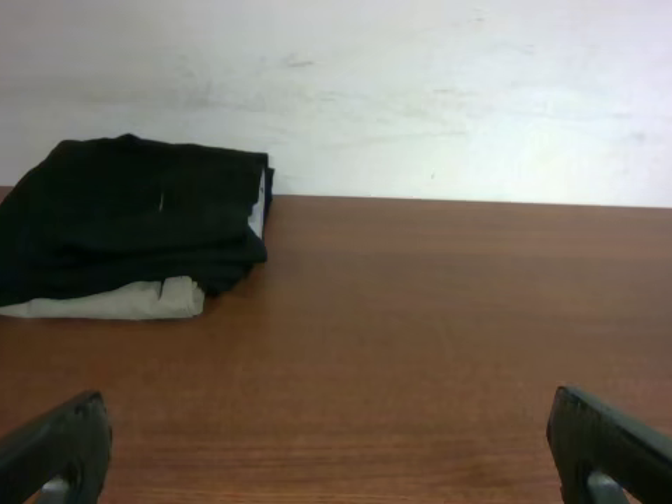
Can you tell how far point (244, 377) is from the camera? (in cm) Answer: 33.0 cm
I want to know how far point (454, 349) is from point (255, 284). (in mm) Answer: 190 mm
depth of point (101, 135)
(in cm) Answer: 57.5 cm
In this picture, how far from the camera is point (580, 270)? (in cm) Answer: 48.1 cm
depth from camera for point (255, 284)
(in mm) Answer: 433 mm
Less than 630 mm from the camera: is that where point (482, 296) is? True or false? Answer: true
